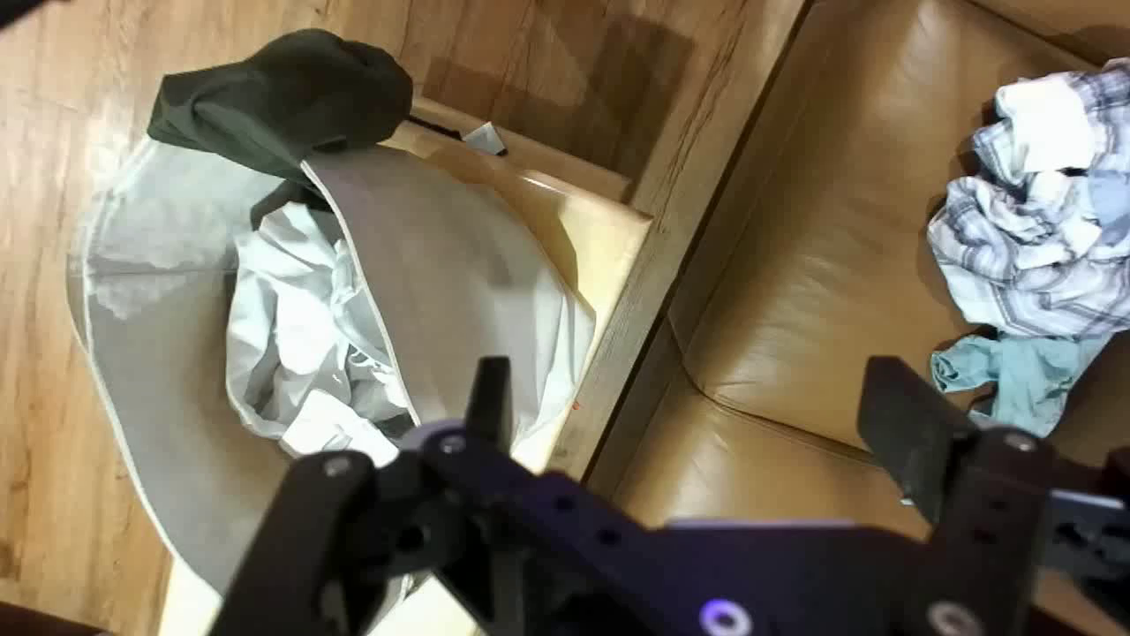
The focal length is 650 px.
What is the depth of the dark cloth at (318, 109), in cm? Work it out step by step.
Actual size ≈ 18.1 cm
Opposite edges: (192, 70), (394, 133)
Size in the image = sqrt((394 - 192)^2 + (133 - 70)^2) = 212 px
Distance = focal length * actual size / size in the image = 650 * 18.1 / 212 = 55.5 cm
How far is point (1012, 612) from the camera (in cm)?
7.0
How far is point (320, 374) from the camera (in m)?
0.681
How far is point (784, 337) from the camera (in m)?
0.896
